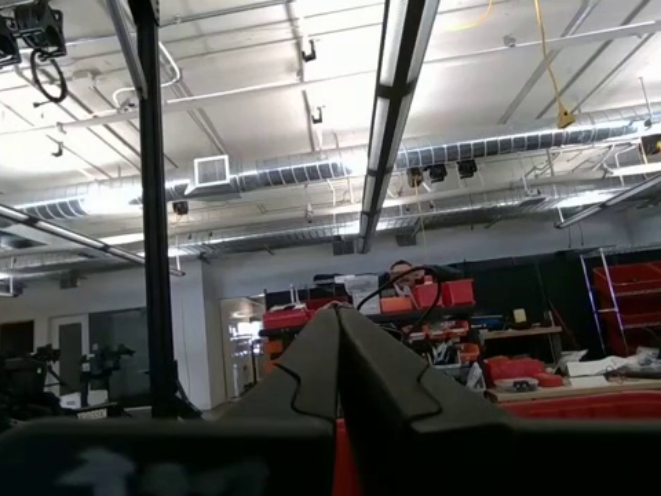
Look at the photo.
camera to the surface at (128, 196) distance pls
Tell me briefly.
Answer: In this image, the depth of the surface at (128, 196) is roughly 3.52 meters.
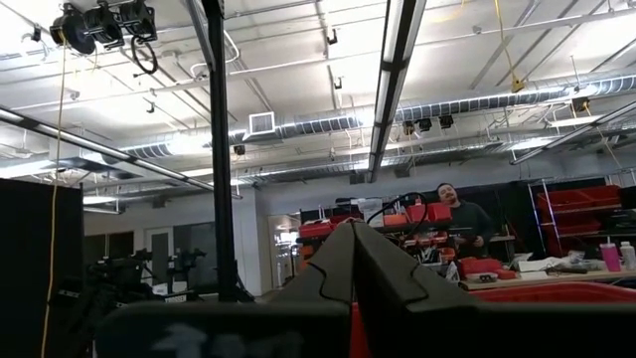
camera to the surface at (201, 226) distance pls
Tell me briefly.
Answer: In this image, the depth of the surface at (201, 226) is roughly 4.73 meters.
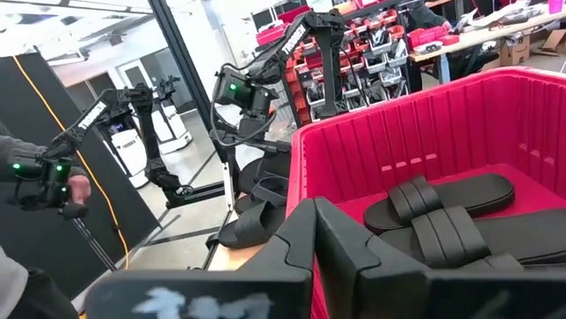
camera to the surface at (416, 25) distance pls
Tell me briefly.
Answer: In this image, the depth of the surface at (416, 25) is roughly 2.36 meters.
